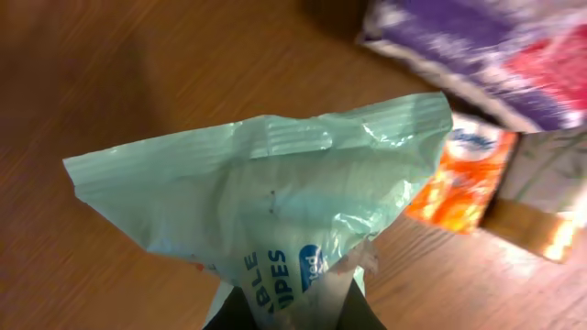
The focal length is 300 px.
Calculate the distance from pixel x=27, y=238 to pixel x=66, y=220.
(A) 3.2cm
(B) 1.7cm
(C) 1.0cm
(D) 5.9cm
(A)
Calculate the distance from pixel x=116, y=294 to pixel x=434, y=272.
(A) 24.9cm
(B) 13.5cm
(A)
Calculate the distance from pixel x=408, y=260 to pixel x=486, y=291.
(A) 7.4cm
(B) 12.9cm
(A)
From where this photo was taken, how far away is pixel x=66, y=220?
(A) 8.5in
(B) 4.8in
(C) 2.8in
(A)
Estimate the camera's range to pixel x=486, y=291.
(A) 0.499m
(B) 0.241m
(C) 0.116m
(B)
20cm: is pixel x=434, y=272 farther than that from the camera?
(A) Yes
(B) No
(A)
